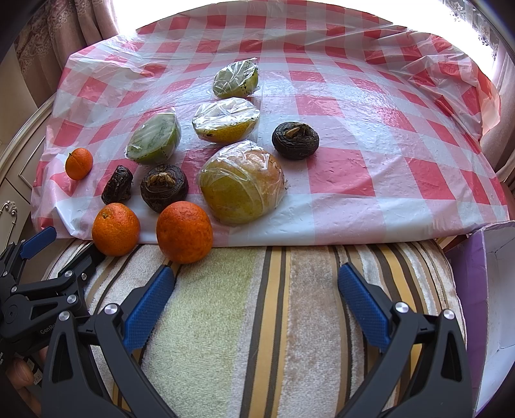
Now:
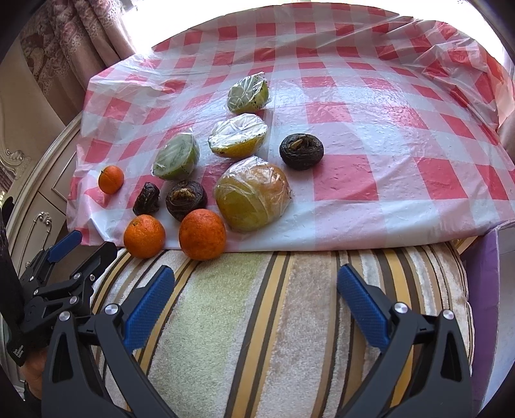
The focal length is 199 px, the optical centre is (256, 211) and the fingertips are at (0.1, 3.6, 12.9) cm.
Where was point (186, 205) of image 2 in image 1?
[164, 192]
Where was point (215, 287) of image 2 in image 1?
[207, 290]
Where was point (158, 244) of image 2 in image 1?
[133, 240]
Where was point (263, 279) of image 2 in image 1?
[261, 277]
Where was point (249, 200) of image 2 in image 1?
[245, 187]
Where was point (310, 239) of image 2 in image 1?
[310, 234]
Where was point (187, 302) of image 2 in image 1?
[175, 308]
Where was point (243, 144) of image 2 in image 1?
[233, 127]
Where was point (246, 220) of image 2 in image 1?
[239, 211]
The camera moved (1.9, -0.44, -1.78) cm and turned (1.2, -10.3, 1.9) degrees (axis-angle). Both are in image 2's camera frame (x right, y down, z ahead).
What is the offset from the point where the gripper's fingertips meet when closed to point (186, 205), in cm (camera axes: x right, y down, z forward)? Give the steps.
Match in image 1: (164, 192)
Lens distortion: too large to triangulate
Depth ≈ 16.7 cm
Right of the camera ≈ -6.2 cm
Down from the camera ≈ -0.5 cm
Offset = (right, down, depth) - fingertips = (-6.2, -0.5, 16.7) - (0.1, 3.6, 12.9) = (-6.3, -4.1, 3.8) cm
If I closed now, would that point be between the fingertips? no
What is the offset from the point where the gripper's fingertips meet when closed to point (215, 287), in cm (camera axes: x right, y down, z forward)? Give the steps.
Match in image 1: (207, 290)
Lens distortion: small
Without the rotation = (207, 290) rotated by (-1.2, 10.3, -1.9) degrees = (246, 294)
Parallax in x = 246 - 215 = 31 px
Pixels from centre = 246 - 256 = -10 px
Depth = (focal length · move right - pixels from centre · move ahead) / parallax = (199 · 1.9 - (-10) · (-1.78)) / 31 = (378.1 - 17.8) / 31 = 360.3 / 31 = 11.6 cm
Right of the camera ≈ -2.6 cm
Down from the camera ≈ 4.8 cm
Offset = (right, down, depth) - fingertips = (-2.6, 4.8, 11.6) - (0.1, 3.6, 12.9) = (-2.7, 1.2, -1.3) cm
If I closed now, would that point be between the fingertips? maybe
